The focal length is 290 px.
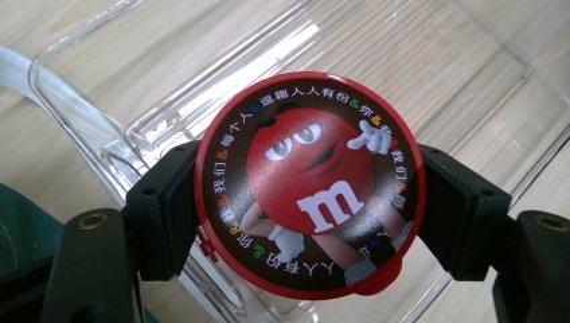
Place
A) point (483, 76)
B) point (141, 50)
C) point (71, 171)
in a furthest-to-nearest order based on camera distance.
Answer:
point (483, 76)
point (141, 50)
point (71, 171)

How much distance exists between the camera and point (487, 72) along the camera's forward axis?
0.215m

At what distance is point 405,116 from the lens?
20.1 cm

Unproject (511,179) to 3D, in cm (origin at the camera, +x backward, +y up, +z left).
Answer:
(-20.1, -1.2, -15.7)

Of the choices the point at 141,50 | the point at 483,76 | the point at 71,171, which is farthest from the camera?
the point at 483,76

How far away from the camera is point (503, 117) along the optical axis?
8.24 inches

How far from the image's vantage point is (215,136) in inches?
2.85

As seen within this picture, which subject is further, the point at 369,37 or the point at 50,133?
the point at 369,37

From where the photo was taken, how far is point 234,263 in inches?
2.61

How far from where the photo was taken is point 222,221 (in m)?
0.068

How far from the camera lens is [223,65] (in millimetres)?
195

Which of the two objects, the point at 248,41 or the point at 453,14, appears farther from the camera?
the point at 453,14

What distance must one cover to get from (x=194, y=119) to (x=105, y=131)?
2.12 inches

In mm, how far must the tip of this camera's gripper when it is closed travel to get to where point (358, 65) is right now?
124

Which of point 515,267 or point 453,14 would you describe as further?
point 453,14

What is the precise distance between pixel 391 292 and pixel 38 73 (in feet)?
0.815

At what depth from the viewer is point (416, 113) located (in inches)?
7.96

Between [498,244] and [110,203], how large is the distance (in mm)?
183

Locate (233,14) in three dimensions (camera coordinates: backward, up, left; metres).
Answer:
(-0.204, 0.103, 0.036)

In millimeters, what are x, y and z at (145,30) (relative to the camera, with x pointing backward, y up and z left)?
(-196, 89, 94)

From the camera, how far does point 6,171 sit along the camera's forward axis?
0.552 feet

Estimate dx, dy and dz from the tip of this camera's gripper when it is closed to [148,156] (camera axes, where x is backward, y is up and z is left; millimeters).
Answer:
(-67, 5, 94)

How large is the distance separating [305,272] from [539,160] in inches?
8.92

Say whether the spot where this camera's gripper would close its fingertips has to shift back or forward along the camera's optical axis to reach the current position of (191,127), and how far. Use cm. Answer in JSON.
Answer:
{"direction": "forward", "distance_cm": 7.3}

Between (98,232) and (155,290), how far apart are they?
12.0cm

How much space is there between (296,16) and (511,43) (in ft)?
0.549

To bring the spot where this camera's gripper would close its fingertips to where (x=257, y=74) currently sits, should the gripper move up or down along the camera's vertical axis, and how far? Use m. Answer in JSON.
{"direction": "up", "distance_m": 0.060}
